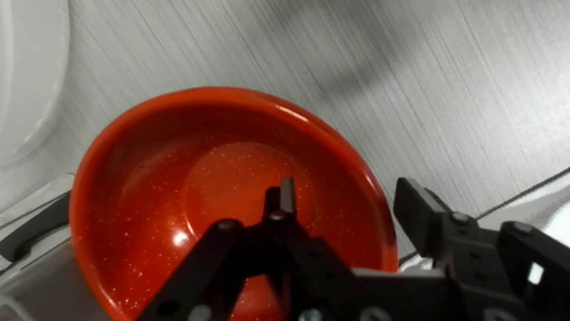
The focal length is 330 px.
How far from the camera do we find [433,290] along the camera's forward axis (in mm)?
91

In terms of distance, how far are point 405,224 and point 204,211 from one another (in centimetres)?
12.0

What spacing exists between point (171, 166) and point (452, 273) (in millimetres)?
153

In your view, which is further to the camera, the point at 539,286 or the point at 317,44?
the point at 317,44

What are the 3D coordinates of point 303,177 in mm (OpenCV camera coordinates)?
(10, 9, 188)

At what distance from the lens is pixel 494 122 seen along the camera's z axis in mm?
171

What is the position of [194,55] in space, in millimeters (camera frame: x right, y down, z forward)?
(-53, -62, 189)

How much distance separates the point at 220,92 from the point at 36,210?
0.201 meters

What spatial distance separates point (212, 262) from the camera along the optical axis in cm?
9.8

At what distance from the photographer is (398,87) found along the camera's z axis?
0.174 metres

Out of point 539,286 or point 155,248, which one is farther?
point 155,248

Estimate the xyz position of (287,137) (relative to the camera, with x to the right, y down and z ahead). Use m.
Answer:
(0.001, -0.012, 0.161)

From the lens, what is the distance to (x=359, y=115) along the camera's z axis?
0.182 meters

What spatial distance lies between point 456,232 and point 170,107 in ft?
0.396

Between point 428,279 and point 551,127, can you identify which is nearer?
point 428,279

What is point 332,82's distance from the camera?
0.589ft

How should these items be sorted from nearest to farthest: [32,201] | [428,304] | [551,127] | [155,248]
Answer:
[428,304] → [551,127] → [155,248] → [32,201]

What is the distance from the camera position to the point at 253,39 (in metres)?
0.180

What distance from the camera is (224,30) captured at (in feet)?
0.598

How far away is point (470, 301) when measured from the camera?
0.077 metres

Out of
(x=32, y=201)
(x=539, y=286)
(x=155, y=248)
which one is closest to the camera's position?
(x=539, y=286)

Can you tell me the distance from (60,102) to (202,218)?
0.121 metres

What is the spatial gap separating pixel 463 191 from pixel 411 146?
0.039 metres
